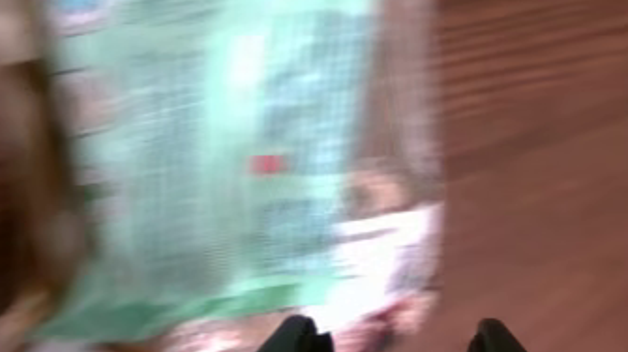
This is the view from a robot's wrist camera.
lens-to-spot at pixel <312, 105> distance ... 5.8 in.
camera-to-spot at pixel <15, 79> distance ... 6.2 in.
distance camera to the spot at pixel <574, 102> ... 10.0 in.
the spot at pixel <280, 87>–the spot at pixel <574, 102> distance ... 6.5 in.
